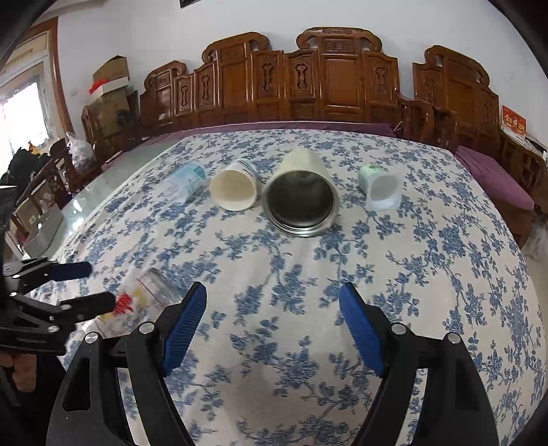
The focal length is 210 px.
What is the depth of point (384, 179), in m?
0.269
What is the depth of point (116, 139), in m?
1.350
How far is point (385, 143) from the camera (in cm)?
50.6
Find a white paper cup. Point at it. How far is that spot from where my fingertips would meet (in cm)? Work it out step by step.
Where the fingertips would meet: pixel (274, 289), depth ≈ 12.9 cm
White paper cup: pixel (233, 188), depth ≈ 31.6 cm
Forward = object depth - fingertip depth = 31.6 - 12.9 = 18.7 cm
Right of the fingertips ≈ -6.2 cm
Down from the fingertips ≈ -10.3 cm
Straight-line distance = √(forward² + right² + down²) = √(18.7² + (-6.2)² + (-10.3)²) = 22.2 cm
